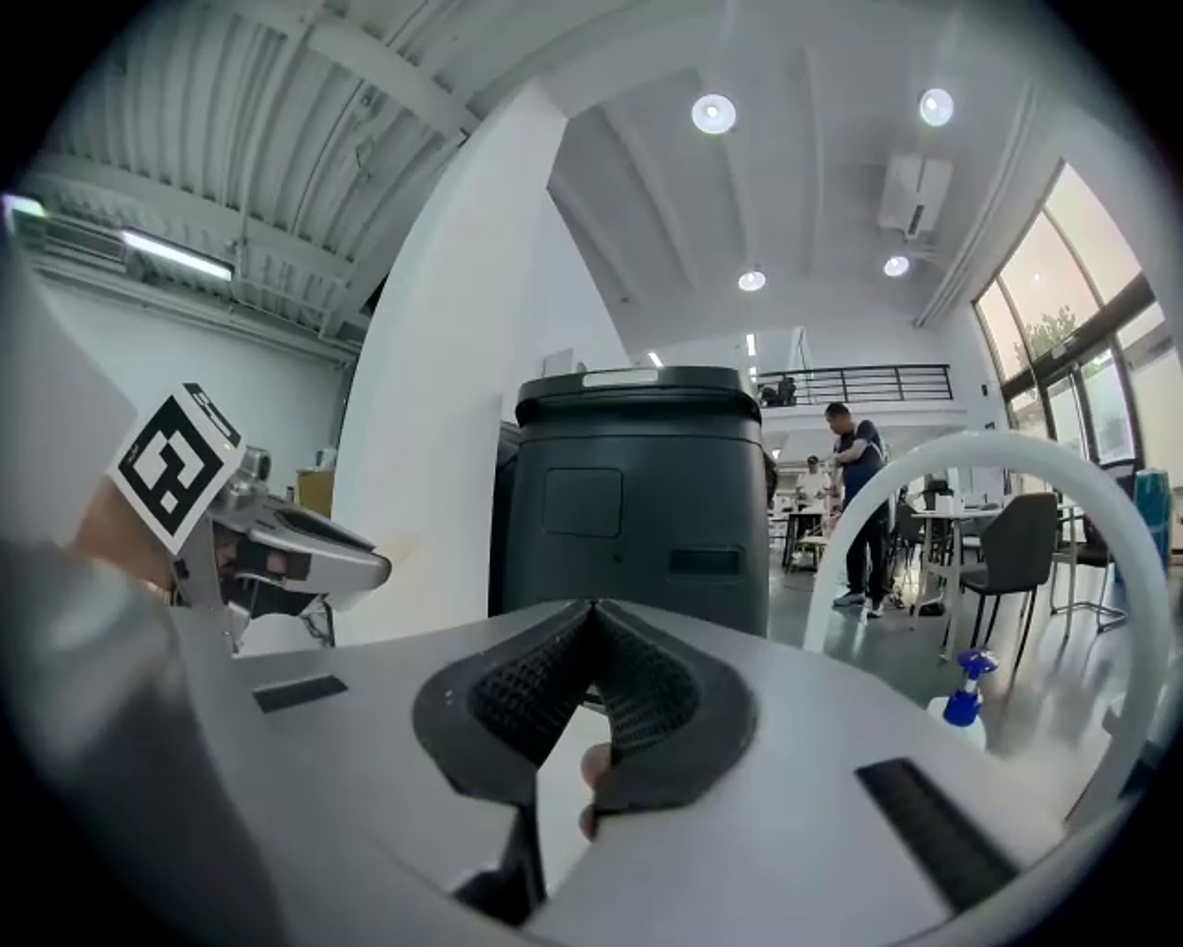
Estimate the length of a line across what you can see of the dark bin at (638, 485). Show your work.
Real size ≈ 49.9 cm
Edge pixels: (513, 481), (764, 504)
Size in the image = √((764 - 513)² + (504 - 481)²) = 252 px
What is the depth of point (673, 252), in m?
4.260
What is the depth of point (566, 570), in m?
0.503
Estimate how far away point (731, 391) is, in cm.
43.2
